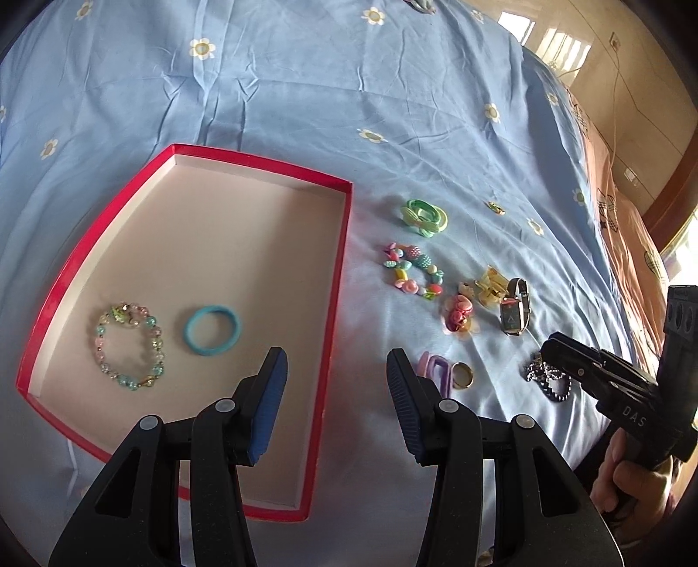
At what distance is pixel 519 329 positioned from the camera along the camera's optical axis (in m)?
0.23

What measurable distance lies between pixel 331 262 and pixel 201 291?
11.3 cm

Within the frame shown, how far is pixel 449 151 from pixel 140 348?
21.54 inches

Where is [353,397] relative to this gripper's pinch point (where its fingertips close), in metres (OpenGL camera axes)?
(0.011, -0.041, -0.043)

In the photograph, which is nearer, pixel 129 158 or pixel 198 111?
pixel 129 158

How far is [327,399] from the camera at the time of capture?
0.17m

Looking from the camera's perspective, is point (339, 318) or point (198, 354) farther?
point (339, 318)

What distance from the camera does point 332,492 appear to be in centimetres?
13.1

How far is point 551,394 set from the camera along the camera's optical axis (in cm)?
20.6

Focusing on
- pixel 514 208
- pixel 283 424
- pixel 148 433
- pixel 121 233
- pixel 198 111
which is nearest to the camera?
pixel 148 433

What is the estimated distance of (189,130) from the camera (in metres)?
0.32

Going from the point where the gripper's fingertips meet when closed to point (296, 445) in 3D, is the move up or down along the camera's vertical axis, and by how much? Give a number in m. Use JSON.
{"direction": "down", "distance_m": 0.065}

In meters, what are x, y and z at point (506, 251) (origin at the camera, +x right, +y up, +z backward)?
(0.225, 0.048, -0.306)

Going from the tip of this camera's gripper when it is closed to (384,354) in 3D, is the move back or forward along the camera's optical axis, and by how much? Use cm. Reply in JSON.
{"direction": "forward", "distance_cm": 6.8}

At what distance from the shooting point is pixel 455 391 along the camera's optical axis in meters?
0.19

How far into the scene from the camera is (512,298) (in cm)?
23.9

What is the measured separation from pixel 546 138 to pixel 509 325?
0.63 m

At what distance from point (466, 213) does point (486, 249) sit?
2.12 inches

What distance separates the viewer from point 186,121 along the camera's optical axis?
0.31 m

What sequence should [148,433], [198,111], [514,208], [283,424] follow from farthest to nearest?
[514,208] → [198,111] → [283,424] → [148,433]

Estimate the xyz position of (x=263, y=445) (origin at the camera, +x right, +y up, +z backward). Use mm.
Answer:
(-24, -51, -74)

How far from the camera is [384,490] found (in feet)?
0.45

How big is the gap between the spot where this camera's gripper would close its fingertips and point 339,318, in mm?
79

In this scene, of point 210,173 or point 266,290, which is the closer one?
point 266,290

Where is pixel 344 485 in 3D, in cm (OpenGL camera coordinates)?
(0.4, -12.4, -13.6)

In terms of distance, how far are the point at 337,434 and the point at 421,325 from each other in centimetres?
11.6

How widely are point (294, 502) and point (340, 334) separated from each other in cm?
12.6
